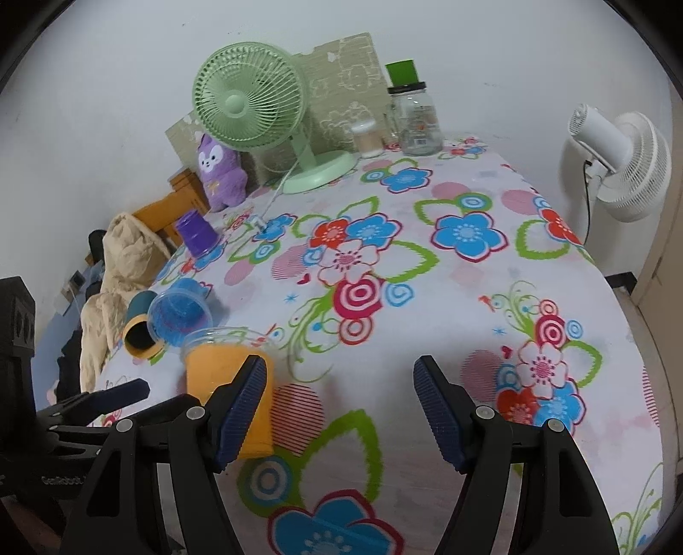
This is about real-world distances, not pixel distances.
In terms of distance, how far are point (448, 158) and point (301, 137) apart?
284 mm

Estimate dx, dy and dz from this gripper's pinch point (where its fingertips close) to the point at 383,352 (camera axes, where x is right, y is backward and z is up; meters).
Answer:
(0.031, -0.057, -0.008)

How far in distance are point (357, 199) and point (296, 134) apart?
21.9 cm

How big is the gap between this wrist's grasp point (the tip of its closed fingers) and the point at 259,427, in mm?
76

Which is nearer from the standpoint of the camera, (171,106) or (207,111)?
(207,111)

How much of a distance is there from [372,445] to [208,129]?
537 mm

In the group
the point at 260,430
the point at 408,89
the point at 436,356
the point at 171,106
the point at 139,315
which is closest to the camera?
the point at 260,430

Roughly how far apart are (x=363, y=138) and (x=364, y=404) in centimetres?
49.6

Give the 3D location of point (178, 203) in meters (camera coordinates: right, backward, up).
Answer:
(-0.481, -0.650, 0.267)

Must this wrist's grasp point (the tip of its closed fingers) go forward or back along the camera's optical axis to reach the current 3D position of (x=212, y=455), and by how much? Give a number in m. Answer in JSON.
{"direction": "back", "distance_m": 0.071}

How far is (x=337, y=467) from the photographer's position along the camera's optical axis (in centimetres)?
13.8

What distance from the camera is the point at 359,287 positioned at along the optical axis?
0.241 m

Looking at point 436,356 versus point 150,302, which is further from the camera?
point 150,302

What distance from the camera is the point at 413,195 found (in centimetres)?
32.7

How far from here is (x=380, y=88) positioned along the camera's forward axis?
1.446ft

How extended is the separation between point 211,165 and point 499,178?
1.954ft

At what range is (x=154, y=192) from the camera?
67.0 centimetres

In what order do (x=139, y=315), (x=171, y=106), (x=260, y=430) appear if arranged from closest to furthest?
1. (x=260, y=430)
2. (x=139, y=315)
3. (x=171, y=106)

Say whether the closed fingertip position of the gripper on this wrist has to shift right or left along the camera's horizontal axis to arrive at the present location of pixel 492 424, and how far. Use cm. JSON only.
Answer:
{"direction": "right", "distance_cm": 4.7}

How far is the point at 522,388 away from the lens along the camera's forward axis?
12.7 centimetres

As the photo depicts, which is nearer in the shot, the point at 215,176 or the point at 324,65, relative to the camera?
the point at 324,65

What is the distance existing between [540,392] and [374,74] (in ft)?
2.004

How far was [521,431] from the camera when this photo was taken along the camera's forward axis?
0.064m

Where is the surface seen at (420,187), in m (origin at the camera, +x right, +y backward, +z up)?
(0.114, -0.335, 0.147)

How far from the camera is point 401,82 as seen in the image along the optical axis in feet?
1.102

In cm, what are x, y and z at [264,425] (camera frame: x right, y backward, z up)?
(-4.9, -15.3, -8.9)

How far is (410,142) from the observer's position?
1.337 ft
